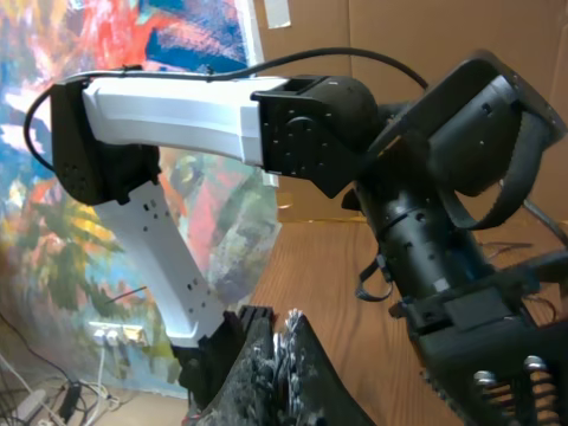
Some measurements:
[request] distance camera pixel [349, 328]
1: 34.6 centimeters 2: 67.2 centimeters
[reply] 2
[request] Seen from the camera, which is farther off, pixel [49, 53] or pixel [185, 301]?
1: pixel [49, 53] 2: pixel [185, 301]
[reply] 1
[request] ok so pixel [99, 188] and pixel [184, 232], which one is further away from the camera in this shot
1: pixel [184, 232] 2: pixel [99, 188]
[reply] 1
[request] Give me the range from the camera to pixel [71, 363].
1: 158.5 centimeters 2: 249.7 centimeters
[reply] 1
